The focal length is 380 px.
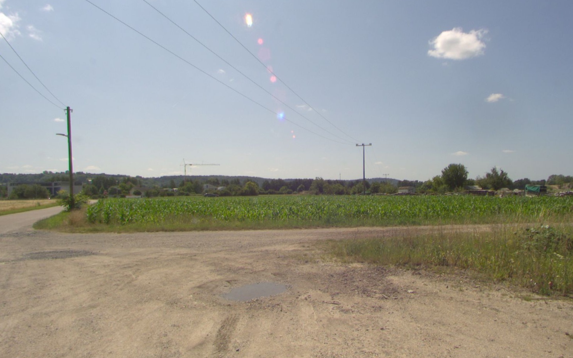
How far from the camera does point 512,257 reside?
7167 millimetres

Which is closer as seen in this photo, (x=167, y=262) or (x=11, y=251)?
(x=167, y=262)

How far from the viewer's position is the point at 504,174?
2983 inches

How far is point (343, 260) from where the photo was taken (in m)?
8.47

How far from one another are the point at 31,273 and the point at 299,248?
599 centimetres

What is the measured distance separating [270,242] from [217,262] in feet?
11.5

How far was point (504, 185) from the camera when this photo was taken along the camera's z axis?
74.4 meters

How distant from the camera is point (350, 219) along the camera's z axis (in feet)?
54.7

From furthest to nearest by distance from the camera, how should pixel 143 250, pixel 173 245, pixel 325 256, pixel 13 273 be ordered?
1. pixel 173 245
2. pixel 143 250
3. pixel 325 256
4. pixel 13 273

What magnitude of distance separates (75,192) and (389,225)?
28.5 metres

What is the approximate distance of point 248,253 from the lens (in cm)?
959

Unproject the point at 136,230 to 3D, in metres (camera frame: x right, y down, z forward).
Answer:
(-5.80, 1.95, 15.20)

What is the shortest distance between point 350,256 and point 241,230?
22.7 ft

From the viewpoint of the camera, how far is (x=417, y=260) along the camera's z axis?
7.34 m

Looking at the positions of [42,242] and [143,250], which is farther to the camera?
[42,242]

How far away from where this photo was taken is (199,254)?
956 centimetres

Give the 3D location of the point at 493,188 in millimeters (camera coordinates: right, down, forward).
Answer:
(42959, 1917, 76444)

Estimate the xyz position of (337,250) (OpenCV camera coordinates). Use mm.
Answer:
(1298, 1734, 9450)

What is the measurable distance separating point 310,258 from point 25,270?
5754 millimetres

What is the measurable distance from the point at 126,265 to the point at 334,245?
16.9 feet

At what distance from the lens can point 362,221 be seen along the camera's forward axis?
15831 mm

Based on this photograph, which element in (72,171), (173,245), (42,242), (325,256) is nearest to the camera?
(325,256)

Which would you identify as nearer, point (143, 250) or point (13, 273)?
point (13, 273)
